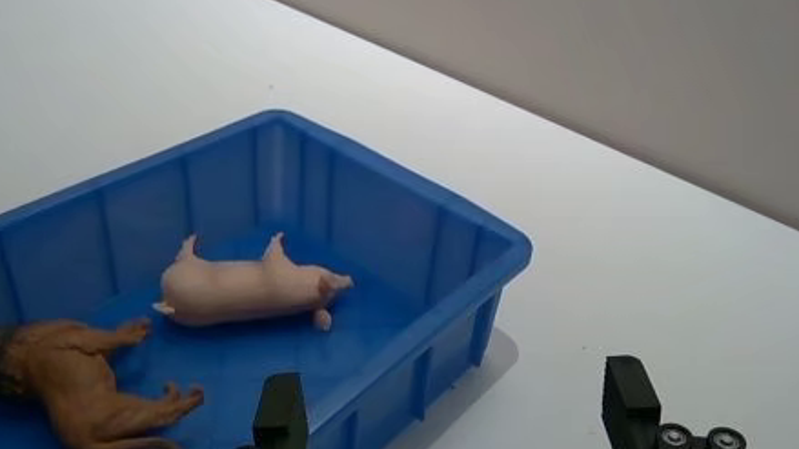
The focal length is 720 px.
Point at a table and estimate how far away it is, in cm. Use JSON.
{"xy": [455, 429], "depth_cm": 33.3}
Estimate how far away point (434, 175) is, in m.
0.515
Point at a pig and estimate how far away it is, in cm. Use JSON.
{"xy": [257, 286], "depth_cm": 35.7}
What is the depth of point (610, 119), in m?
0.591
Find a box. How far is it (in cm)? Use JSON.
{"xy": [403, 222], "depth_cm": 38.1}
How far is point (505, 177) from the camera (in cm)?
52.5
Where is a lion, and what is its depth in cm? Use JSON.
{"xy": [75, 386], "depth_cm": 28.2}
